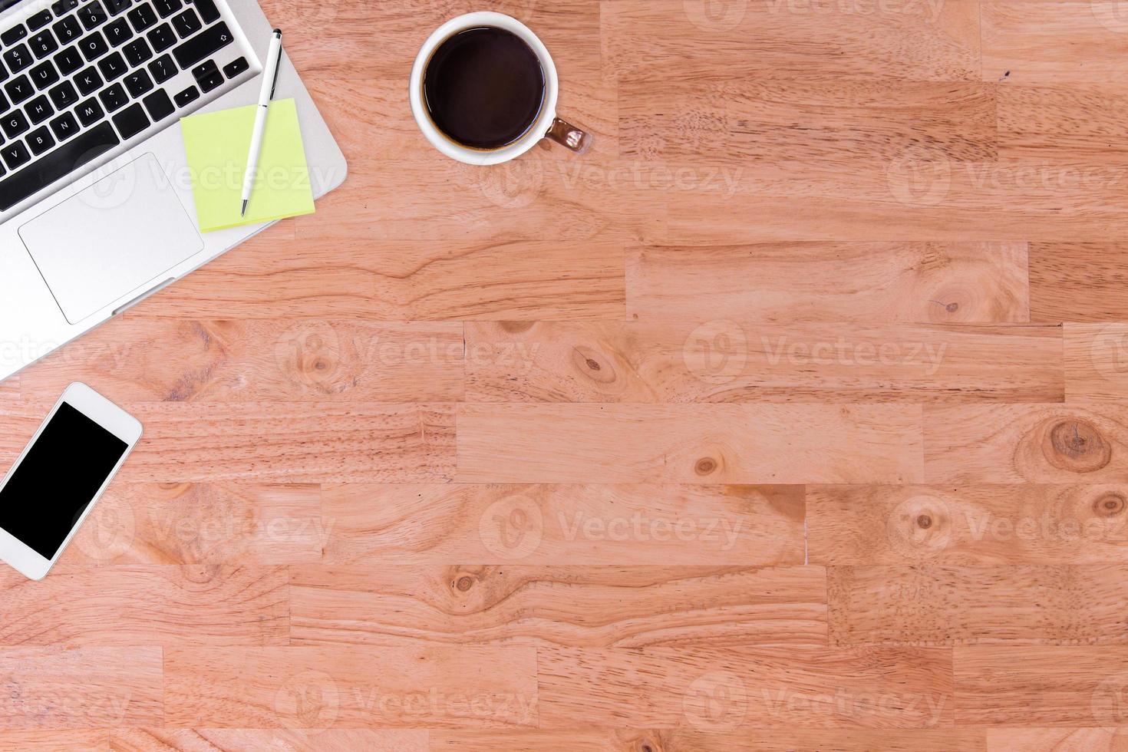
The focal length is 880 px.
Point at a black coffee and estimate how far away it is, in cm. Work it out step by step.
Position in the image: (484, 87)
Endpoints: (463, 31), (504, 144)
Span in the image = √((504 − 463)² + (144 − 31)²) = 120 px
True span ≈ 7.6 cm
Distance from the camera = focal length × true span ÷ span in the image = 880 × 7.6 ÷ 120 = 55.7 cm
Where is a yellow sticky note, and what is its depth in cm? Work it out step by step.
Position in the image: (230, 166)
Endpoints: (184, 146), (311, 189)
Span in the image = √((311 − 184)² + (189 − 146)²) = 134 px
True span ≈ 8.7 cm
Distance from the camera = focal length × true span ÷ span in the image = 880 × 8.7 ÷ 134 = 57.1 cm
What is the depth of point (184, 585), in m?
0.60
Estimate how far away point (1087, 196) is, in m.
0.61
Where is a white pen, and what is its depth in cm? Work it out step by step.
Position in the image: (262, 114)
Endpoints: (242, 216), (280, 31)
Span in the image = √((280 − 242)² + (216 − 31)²) = 189 px
True span ≈ 12.1 cm
Distance from the camera = focal length × true span ÷ span in the image = 880 × 12.1 ÷ 189 = 56.3 cm
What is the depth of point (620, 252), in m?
0.60
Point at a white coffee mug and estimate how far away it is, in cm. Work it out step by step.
Position in the image: (539, 123)
Endpoints: (422, 46), (582, 153)
Span in the image = √((582 − 422)² + (153 − 46)²) = 192 px
True span ≈ 12.1 cm
Distance from the camera = focal length × true span ÷ span in the image = 880 × 12.1 ÷ 192 = 55.5 cm
